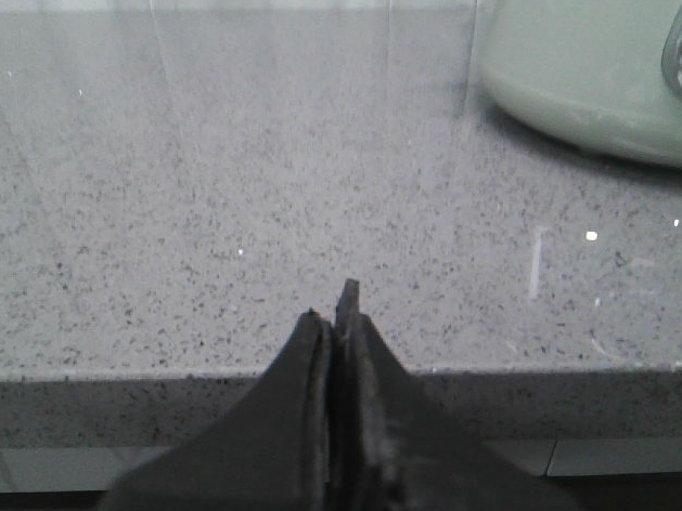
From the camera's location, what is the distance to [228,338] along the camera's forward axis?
191mm

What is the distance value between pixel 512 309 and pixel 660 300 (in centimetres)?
5.7

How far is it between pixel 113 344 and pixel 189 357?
2.9cm

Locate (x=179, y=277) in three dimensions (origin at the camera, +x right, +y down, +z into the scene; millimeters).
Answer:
(-67, 9, 221)

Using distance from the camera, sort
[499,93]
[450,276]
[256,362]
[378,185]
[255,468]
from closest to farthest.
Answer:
1. [255,468]
2. [256,362]
3. [450,276]
4. [378,185]
5. [499,93]

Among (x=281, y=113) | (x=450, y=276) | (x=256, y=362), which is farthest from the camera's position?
(x=281, y=113)

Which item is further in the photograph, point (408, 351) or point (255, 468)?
point (408, 351)

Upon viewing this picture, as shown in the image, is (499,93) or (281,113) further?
(281,113)

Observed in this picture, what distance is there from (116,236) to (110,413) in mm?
92

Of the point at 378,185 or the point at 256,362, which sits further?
the point at 378,185

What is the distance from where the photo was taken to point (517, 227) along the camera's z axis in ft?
0.816

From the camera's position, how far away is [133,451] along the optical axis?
193 mm

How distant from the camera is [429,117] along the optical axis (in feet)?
1.202

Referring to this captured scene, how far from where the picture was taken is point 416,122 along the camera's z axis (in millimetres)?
359

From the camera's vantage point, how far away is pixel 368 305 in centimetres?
20.4

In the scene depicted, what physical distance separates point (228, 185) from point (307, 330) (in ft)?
0.625

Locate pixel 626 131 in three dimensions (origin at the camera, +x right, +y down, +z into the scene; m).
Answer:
(0.144, -0.063, 0.269)

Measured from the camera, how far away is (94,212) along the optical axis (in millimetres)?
266

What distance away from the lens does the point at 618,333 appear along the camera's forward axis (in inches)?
7.49

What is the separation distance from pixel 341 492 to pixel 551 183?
23.7 cm

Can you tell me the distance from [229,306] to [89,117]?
9.82 inches

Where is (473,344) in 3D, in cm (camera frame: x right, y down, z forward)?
(4.6, 3.1, 18.7)

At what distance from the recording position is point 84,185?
0.290m
